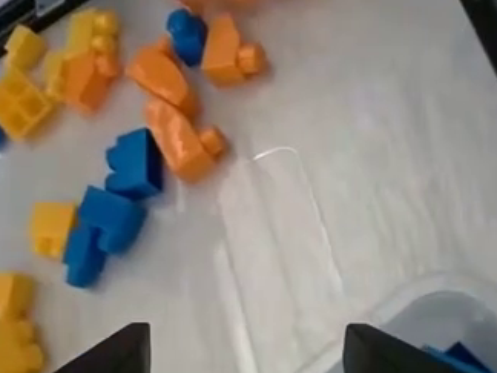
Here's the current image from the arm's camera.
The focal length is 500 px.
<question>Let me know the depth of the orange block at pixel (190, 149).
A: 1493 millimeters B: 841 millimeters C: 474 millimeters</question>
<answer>C</answer>
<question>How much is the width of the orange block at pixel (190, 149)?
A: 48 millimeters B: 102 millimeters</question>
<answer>A</answer>
